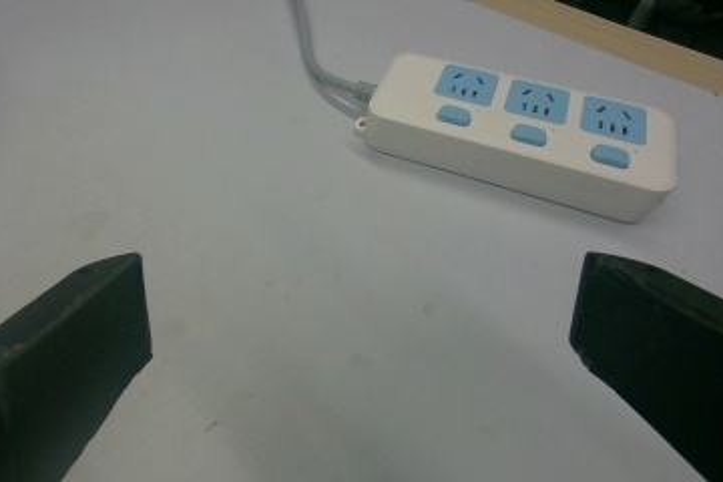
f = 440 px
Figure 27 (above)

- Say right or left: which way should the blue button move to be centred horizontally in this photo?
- Left
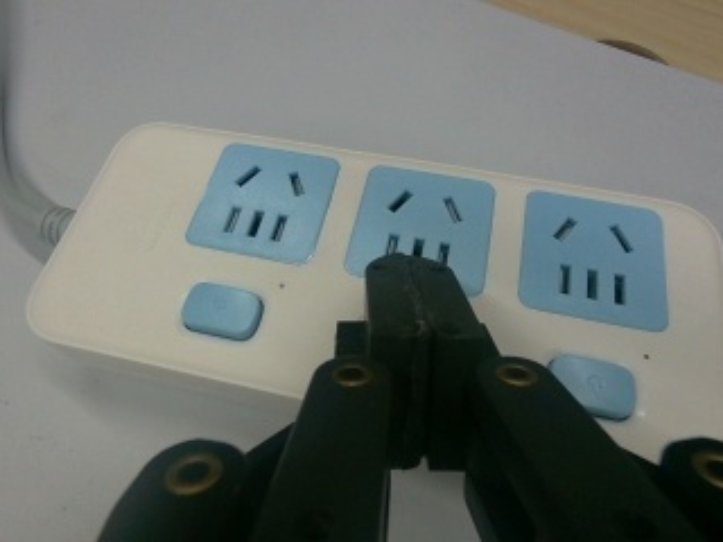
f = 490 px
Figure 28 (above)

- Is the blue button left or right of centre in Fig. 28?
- Left
